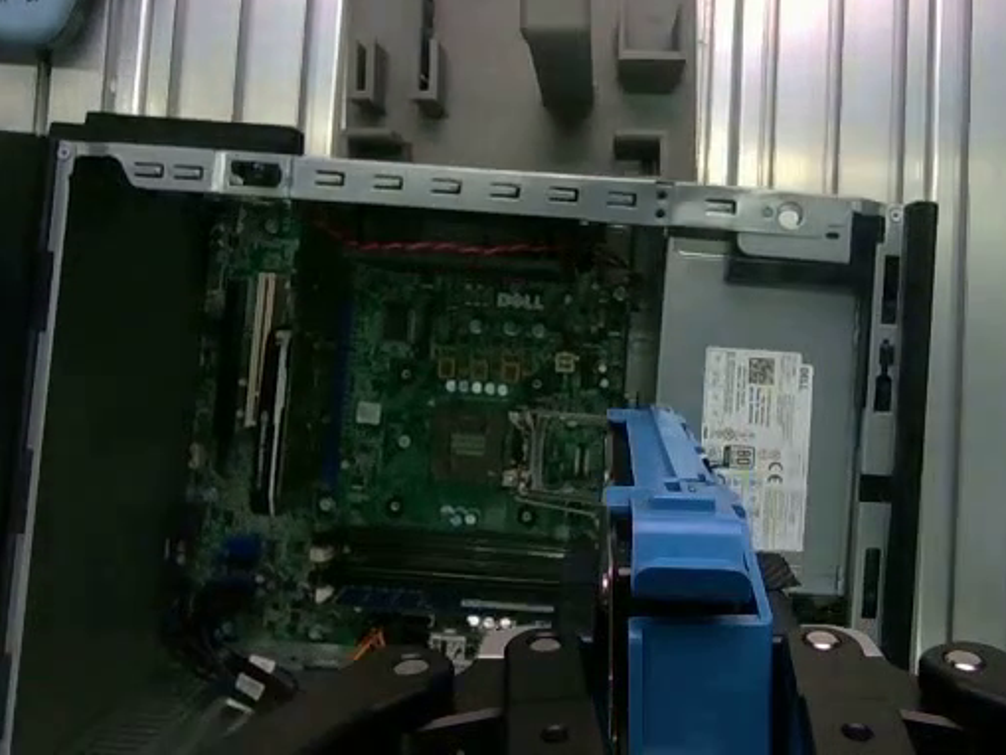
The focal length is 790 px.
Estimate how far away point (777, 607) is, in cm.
13.0
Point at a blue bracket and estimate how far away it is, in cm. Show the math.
Location: (698, 627)
Edge pixels: (631, 587), (759, 574)
Span in the image = √((759 − 631)² + (587 − 574)²) = 129 px
Actual span ≈ 2.0 cm
Depth = focal length × actual span ÷ span in the image = 790 × 2.0 ÷ 129 = 12.2 cm
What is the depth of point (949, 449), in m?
0.470
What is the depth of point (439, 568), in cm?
43.5
